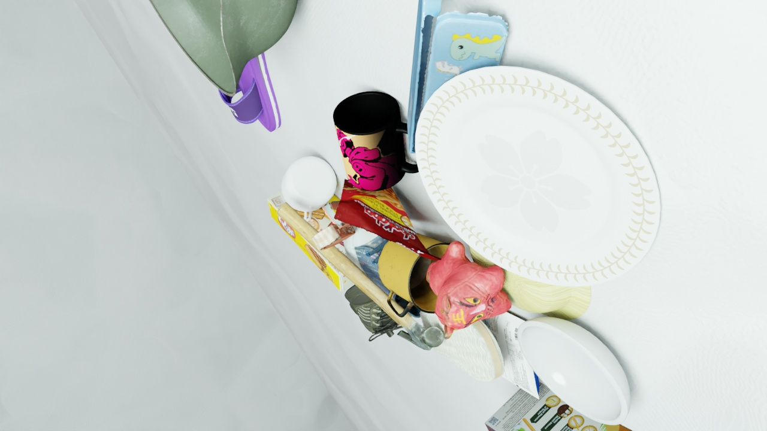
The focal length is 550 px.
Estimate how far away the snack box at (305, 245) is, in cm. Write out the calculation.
Edge pixels: (270, 197), (352, 285)
Real size parallel to the image plane ≈ 22.9 cm
Size in pixels = sqrt((352 - 270)^2 + (285 - 197)^2) = 120 px
Depth = focal length * real size / size in pixels = 550 * 22.9 / 120 = 105.0 cm
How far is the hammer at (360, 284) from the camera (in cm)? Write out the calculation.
Edge pixels: (278, 216), (438, 346)
Real size parallel to the image plane ≈ 33.4 cm
Size in pixels = sqrt((438 - 278)^2 + (346 - 216)^2) = 206 px
Depth = focal length * real size / size in pixels = 550 * 33.4 / 206 = 89.2 cm
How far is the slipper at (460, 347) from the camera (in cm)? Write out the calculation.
Edge pixels: (421, 312), (503, 371)
Real size parallel to the image plane ≈ 15.3 cm
Size in pixels = sqrt((503 - 421)^2 + (371 - 312)^2) = 101 px
Depth = focal length * real size / size in pixels = 550 * 15.3 / 101 = 83.3 cm
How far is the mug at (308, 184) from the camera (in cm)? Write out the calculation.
Edge pixels: (309, 155), (309, 213)
Real size parallel to the image plane ≈ 10.3 cm
Size in pixels = 213 - 155 = 58 px
Depth = focal length * real size / size in pixels = 550 * 10.3 / 58 = 97.7 cm
